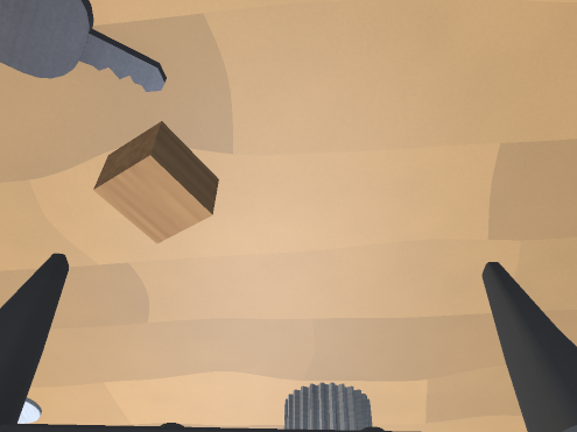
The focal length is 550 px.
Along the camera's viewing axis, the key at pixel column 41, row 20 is 12cm out.
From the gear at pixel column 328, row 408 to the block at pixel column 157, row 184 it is 13cm.
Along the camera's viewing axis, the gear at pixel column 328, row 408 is 22cm out.
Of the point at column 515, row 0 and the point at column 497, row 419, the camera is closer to the point at column 515, row 0.
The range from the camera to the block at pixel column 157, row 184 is 13cm.
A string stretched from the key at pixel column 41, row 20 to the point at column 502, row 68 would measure 10cm.
